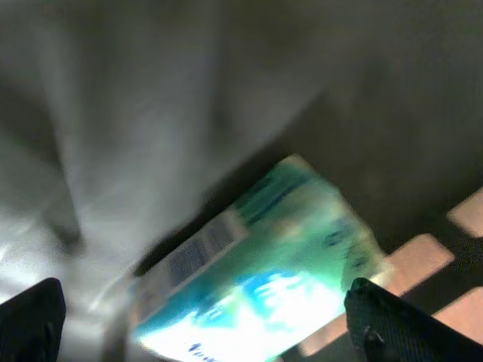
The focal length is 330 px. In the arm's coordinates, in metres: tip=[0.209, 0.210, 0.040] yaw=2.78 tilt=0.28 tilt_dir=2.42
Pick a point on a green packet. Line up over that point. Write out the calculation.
Green packet: pixel (246, 290)
Where the gripper would land: (199, 297)
Offset right in the image ≈ 0.012 m
Offset up in the image ≈ 0.005 m
Image right, in the arm's axes = (cos(yaw), sin(yaw)) = (cos(2.78), sin(2.78)) = (-0.935, 0.354)
Image up, in the arm's axes = (-sin(yaw), cos(yaw)) = (-0.354, -0.935)
Move = offset right × image right + offset up × image up = 0.012 × (-0.935, 0.354) + 0.005 × (-0.354, -0.935) = (-0.013, 0.000) m
New position = tip + move = (0.209, 0.210) + (-0.013, 0.000) = (0.196, 0.210) m
Length of the move = √((-0.013)² + 0.000²) = 0.013 m
Lined up before moving (within 0.02 m)? 0.013 < 0.02, so yes
